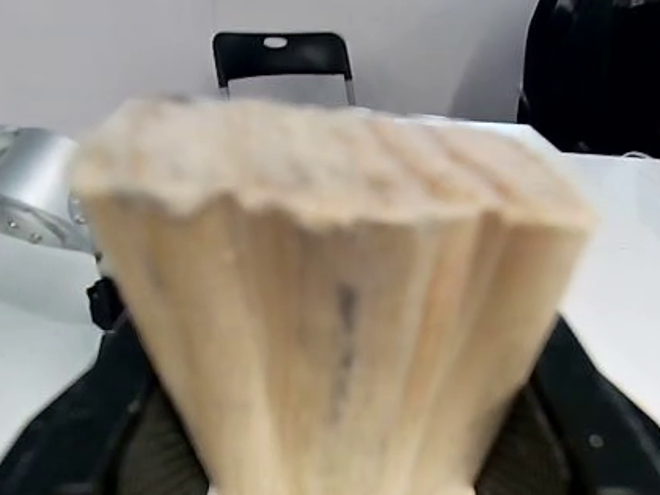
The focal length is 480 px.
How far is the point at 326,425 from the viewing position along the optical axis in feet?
0.202

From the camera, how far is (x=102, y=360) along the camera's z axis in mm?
61

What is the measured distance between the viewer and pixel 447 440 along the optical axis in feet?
0.216

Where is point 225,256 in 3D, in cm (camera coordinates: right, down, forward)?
(-1.2, 0.1, 5.6)

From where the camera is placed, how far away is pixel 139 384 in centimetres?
5.8

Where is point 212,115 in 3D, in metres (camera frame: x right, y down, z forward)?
(-0.017, -0.019, 0.069)

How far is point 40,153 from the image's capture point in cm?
27.9

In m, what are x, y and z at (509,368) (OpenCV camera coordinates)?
(0.023, 0.015, 0.060)

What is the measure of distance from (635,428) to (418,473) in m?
0.030

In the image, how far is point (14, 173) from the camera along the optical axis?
10.70 inches

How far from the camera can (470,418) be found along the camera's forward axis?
0.063 metres

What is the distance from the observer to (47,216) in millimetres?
273

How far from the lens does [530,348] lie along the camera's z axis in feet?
0.195
